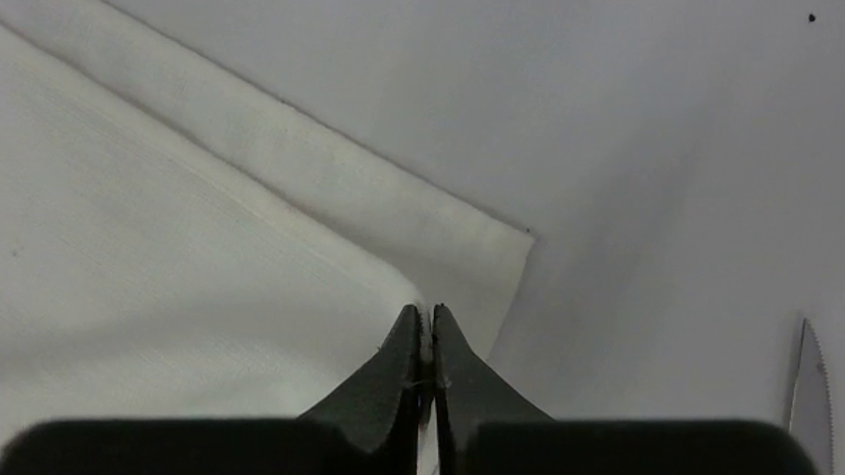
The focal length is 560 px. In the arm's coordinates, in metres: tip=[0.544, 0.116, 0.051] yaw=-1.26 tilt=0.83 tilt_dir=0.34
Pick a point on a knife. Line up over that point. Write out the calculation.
Knife: pixel (811, 399)
Where the gripper would land: (429, 304)
Offset right in the picture: about 0.125 m
Offset up in the picture: about -0.031 m
Picture right, in the arm's axes = (cos(yaw), sin(yaw)) = (cos(-1.26), sin(-1.26)) = (0.306, -0.952)
Picture up, in the arm's axes = (-sin(yaw), cos(yaw)) = (0.952, 0.306)
Move = offset right * picture right + offset up * picture up = 0.125 * (0.306, -0.952) + (-0.031) * (0.952, 0.306) = (0.009, -0.128) m
Goal = tip + move = (0.544, 0.116) + (0.009, -0.128) = (0.553, -0.012) m
Distance to move = sqrt(0.009^2 + (-0.128)^2) = 0.128 m
Lined up before moving (within 0.02 m)? 0.128 >= 0.02, so no
